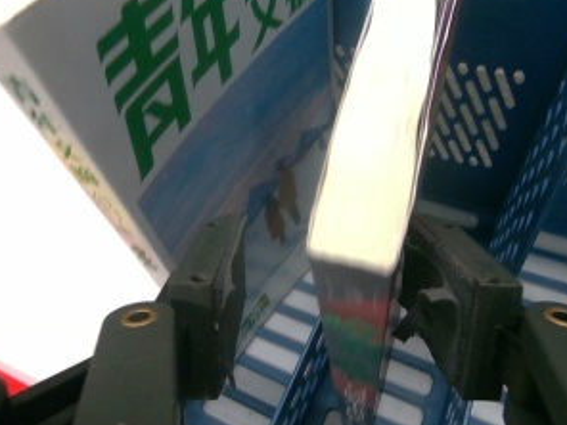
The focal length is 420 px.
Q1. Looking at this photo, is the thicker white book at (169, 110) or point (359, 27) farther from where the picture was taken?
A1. point (359, 27)

